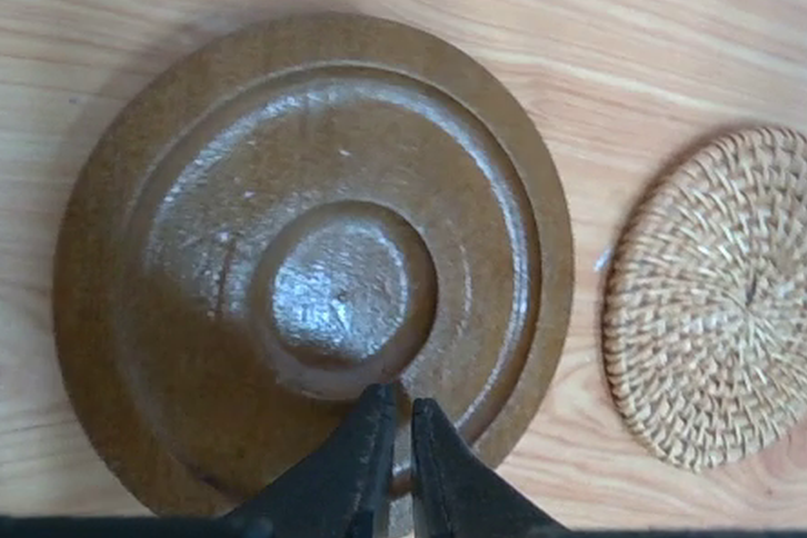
To spot the tan woven coaster at (x=735, y=282) near the end of an edge-to-edge sweep of the photo, should the sweep begin at the left or right edge? Left
Does hugging the right side of the frame give more or less clearance from the tan woven coaster at (x=735, y=282) than hugging the left side? Less
